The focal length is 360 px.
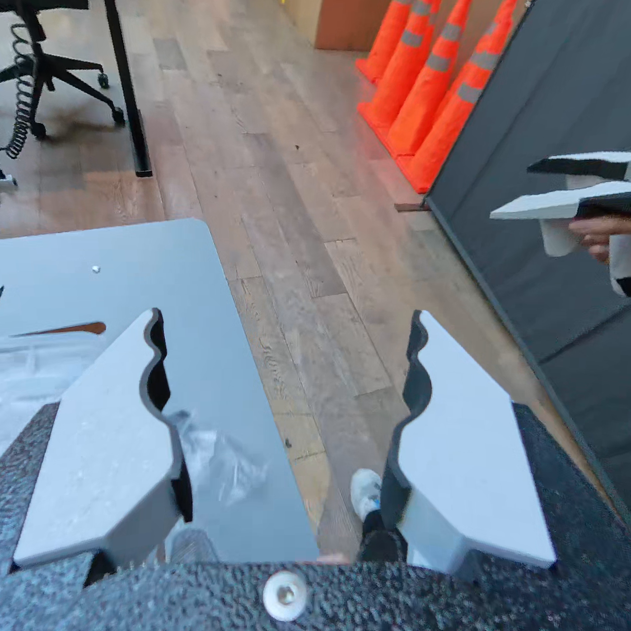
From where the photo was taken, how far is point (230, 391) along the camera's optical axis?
38.5 cm

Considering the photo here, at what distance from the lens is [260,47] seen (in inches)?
113.98

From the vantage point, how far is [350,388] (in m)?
1.29

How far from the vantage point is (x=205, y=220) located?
1.66 metres

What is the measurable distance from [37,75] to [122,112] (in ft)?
1.23

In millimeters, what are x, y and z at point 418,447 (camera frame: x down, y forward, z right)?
(29, 77, 22)

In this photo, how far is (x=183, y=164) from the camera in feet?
6.16

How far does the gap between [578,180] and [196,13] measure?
3665 mm

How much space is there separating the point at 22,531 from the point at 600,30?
66.38 inches

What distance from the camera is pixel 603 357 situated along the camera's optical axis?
1213 mm

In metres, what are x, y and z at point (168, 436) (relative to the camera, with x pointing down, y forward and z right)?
(0.027, 0.074, -0.032)

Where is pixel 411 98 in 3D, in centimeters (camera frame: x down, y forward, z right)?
(-117.6, 218.8, 51.6)

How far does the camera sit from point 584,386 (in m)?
1.27

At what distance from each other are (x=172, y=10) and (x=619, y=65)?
10.389 ft

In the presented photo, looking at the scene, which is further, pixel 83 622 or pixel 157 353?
pixel 157 353

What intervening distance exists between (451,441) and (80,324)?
17.31 inches

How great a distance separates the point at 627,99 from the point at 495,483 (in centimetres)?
150.7

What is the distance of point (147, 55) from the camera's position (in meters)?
2.49

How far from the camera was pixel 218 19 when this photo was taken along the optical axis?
307.6 cm
